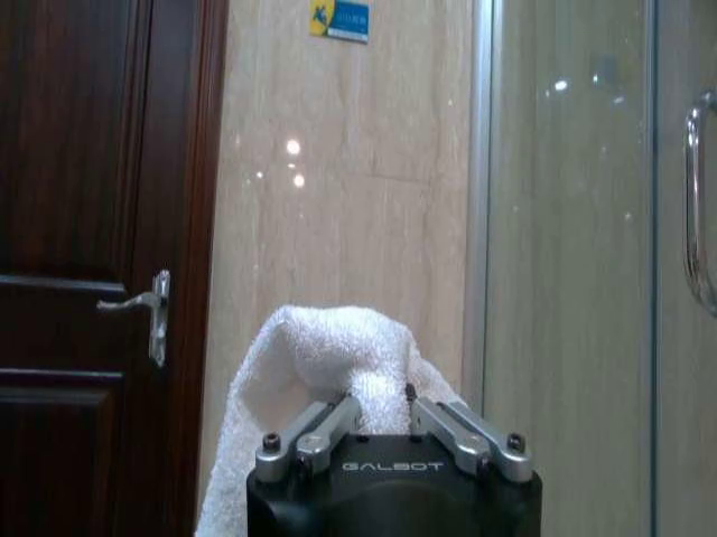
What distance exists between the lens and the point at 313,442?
0.134m

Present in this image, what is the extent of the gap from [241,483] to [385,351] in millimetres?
87

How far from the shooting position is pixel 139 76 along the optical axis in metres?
0.779

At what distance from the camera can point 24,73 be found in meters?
0.746

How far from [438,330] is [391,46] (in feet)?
1.518

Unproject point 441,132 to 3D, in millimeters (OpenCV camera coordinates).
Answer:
(170, -231, 779)

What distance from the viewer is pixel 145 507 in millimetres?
742

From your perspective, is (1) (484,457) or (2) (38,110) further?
(2) (38,110)

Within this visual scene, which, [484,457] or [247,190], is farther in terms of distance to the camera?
[247,190]

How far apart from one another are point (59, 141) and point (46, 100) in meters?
0.070

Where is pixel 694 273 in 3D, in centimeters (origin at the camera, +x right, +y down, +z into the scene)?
(31.7, -0.1, 34.4)

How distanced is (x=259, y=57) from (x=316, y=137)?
0.537 ft

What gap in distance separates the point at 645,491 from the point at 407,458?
0.384 meters

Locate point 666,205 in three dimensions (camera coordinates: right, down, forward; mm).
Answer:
(316, -55, 375)

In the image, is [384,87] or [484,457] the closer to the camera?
[484,457]

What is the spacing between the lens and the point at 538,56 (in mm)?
758

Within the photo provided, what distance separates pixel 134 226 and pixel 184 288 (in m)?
0.207

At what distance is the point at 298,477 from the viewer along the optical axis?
0.127 meters

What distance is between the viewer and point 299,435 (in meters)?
0.142

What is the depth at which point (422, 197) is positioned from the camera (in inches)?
30.06

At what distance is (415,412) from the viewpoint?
0.548 feet
